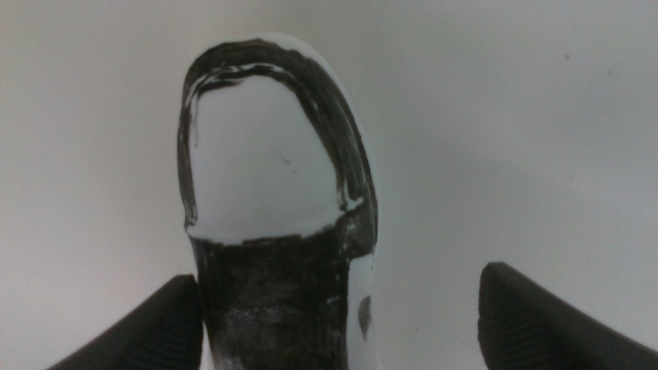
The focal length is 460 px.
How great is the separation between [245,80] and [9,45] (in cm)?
8.9

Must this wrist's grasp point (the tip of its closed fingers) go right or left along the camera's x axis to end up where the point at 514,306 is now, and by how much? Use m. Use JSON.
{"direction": "right", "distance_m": 0.034}

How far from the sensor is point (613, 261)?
0.153m

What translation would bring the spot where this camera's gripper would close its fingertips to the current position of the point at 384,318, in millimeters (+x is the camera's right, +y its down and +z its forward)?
(13, 16, 42)

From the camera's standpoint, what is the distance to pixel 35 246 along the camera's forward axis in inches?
6.10

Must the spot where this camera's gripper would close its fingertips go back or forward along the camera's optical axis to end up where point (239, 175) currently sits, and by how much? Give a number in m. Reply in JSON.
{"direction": "back", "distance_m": 0.020}

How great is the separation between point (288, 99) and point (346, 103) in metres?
0.039

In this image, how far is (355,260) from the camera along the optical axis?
0.116m

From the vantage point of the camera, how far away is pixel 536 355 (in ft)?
0.302

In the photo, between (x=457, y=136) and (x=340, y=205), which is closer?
(x=340, y=205)

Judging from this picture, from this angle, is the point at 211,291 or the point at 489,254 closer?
the point at 211,291

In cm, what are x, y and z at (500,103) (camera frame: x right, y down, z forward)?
(4.9, -2.5, 13.9)

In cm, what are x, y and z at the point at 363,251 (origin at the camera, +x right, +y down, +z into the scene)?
(0.8, 1.8, 12.8)

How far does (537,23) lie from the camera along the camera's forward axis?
132 mm

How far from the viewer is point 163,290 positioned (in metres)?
0.104

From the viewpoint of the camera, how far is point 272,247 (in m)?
0.101

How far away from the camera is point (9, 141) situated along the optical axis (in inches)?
5.71

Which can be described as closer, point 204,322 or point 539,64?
point 204,322

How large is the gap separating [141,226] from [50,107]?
0.045 meters

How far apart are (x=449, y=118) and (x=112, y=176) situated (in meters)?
0.106

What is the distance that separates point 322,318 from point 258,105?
49 mm

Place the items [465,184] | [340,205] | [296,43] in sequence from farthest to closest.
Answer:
[465,184] > [296,43] > [340,205]

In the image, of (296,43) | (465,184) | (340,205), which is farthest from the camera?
(465,184)

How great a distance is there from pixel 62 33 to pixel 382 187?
0.105 metres

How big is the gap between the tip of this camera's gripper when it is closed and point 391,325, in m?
0.049

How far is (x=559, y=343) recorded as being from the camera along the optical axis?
83 mm

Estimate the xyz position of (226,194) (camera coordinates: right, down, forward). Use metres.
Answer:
(-0.023, 0.002, 0.100)
